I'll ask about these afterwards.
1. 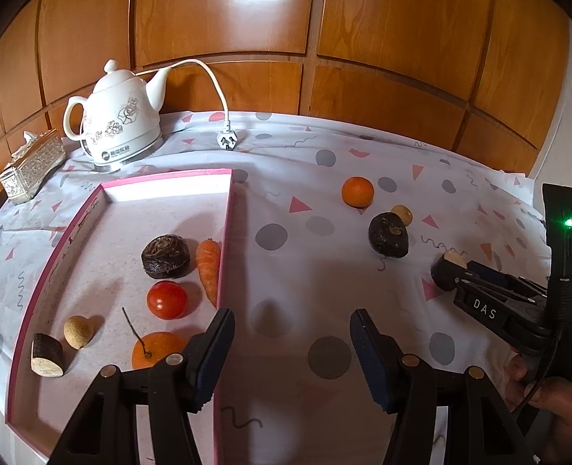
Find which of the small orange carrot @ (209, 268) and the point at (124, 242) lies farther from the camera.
the point at (124, 242)
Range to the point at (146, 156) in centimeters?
36.0cm
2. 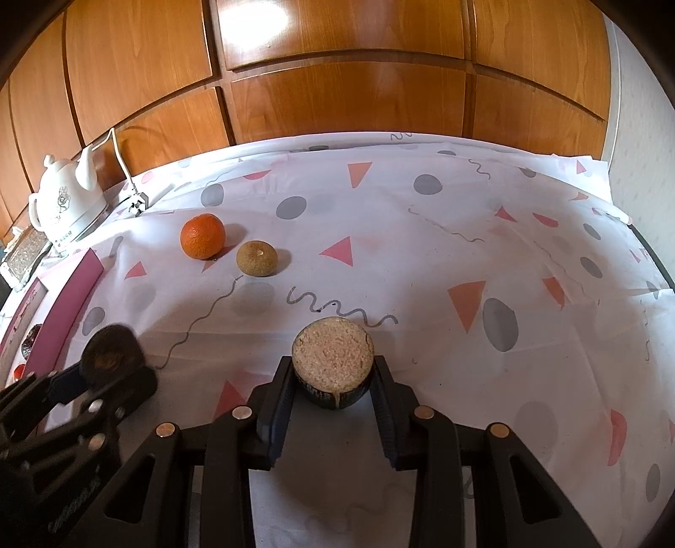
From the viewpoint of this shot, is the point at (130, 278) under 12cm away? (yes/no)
no
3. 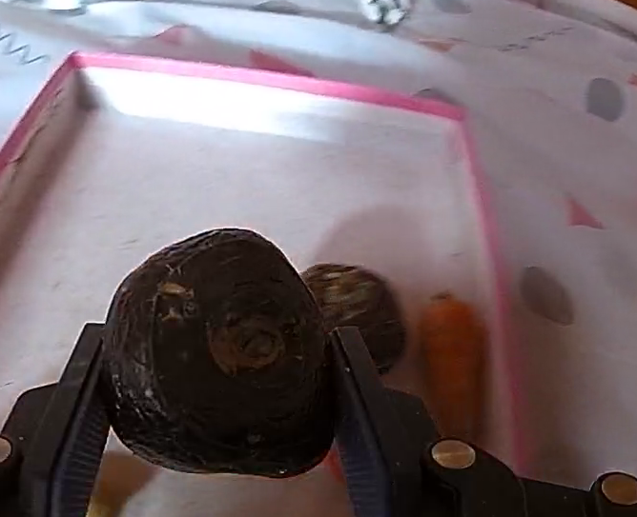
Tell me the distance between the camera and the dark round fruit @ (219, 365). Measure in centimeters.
9.8cm
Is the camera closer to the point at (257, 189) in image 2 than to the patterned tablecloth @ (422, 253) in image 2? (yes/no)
no
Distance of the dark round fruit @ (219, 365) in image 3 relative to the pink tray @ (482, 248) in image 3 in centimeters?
14.4cm
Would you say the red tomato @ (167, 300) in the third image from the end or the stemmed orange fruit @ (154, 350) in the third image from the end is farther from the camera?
the red tomato
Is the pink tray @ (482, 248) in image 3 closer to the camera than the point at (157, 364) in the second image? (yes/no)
no
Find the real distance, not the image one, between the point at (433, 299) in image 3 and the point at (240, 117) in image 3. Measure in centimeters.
12.2cm
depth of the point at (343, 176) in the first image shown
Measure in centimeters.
33.4cm
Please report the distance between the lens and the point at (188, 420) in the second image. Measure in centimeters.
10.7cm
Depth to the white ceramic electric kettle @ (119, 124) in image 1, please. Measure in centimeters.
28.8cm
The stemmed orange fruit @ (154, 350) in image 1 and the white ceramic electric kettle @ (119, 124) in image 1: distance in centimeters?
36.1cm
